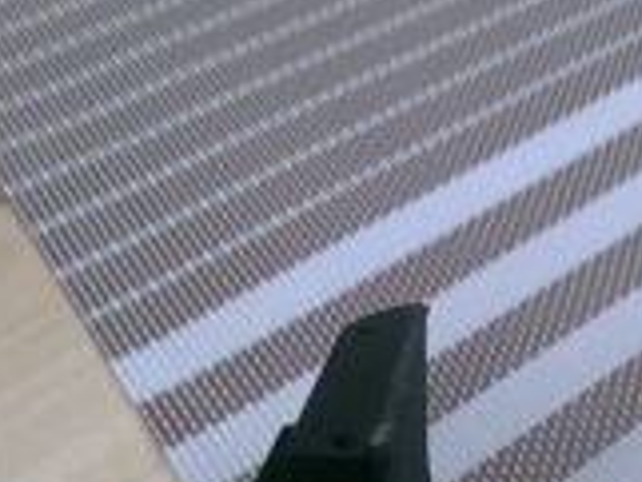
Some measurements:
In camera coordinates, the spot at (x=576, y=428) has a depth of 0.15 m.
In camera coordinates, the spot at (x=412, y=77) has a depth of 0.21 m.
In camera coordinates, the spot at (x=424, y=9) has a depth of 0.23 m.
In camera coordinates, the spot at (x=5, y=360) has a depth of 0.18 m.
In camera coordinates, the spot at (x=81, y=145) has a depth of 0.21 m.
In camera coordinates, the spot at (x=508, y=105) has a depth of 0.20 m.
